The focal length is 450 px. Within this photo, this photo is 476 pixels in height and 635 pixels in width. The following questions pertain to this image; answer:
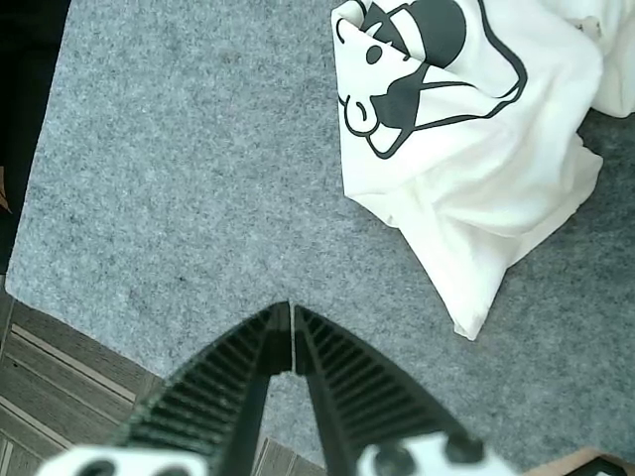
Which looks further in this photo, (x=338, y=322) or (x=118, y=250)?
(x=118, y=250)

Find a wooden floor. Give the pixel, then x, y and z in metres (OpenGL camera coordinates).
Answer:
(50, 377), at (-0.773, -0.404, -1.310)

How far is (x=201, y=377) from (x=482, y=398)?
216mm

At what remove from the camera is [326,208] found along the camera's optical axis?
28.9 centimetres

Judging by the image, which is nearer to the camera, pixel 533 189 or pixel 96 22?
pixel 533 189

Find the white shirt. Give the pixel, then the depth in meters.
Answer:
(476, 169), 0.218 meters

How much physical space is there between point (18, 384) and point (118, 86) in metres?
1.383

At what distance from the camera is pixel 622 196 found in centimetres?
23.7

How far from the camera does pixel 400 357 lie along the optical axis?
0.279 m

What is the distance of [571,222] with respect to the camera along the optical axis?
0.804 feet

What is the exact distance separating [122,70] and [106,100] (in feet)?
0.084

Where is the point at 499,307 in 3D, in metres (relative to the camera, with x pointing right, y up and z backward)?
(0.106, -0.040, -0.258)

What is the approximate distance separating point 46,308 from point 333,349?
343mm

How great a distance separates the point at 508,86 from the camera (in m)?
0.218

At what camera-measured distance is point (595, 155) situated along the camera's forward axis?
0.225 m

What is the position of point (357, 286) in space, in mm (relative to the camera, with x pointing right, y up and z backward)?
(27, -30, -285)

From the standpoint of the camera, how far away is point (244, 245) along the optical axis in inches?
12.18

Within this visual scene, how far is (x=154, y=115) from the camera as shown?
1.070 ft
